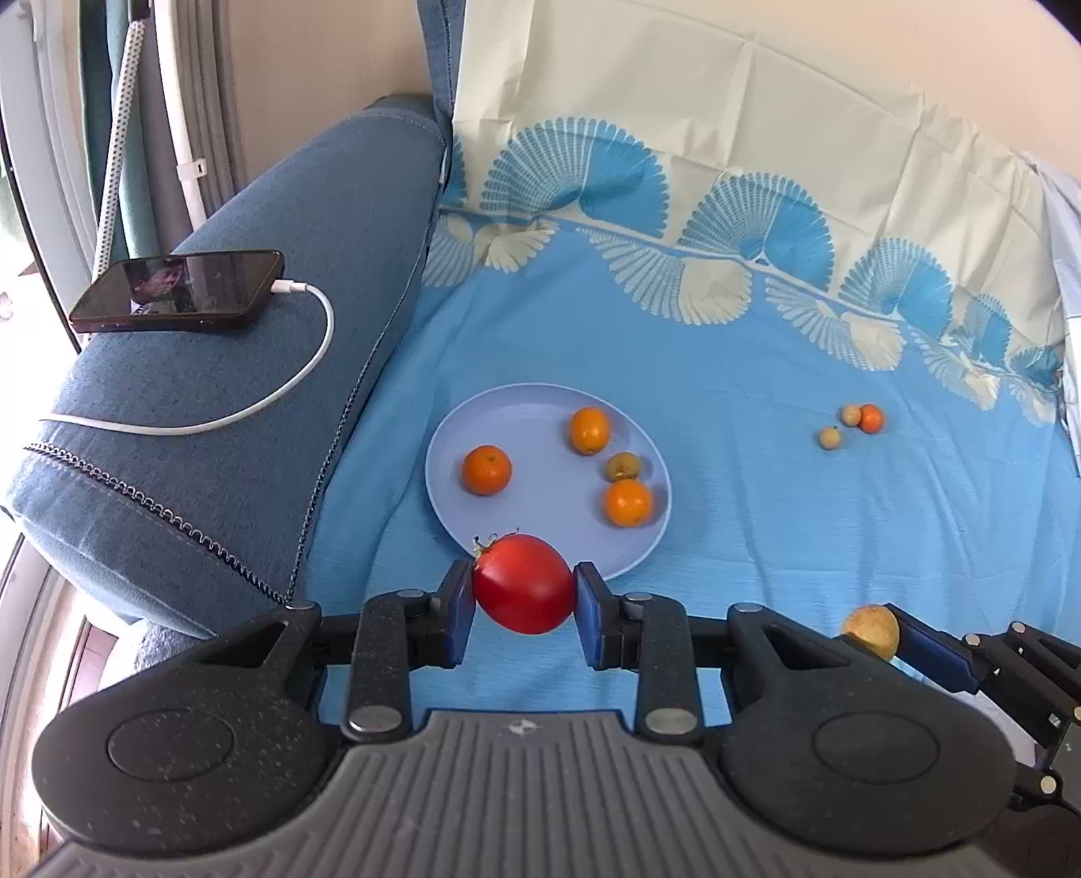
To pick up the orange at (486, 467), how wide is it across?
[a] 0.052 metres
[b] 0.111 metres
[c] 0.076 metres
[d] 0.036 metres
d
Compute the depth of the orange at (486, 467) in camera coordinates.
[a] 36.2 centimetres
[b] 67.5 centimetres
a
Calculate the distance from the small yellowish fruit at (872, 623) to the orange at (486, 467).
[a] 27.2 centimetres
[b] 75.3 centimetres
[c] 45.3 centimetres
a
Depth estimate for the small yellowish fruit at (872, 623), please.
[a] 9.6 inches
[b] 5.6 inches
b
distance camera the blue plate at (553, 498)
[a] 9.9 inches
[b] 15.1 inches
b
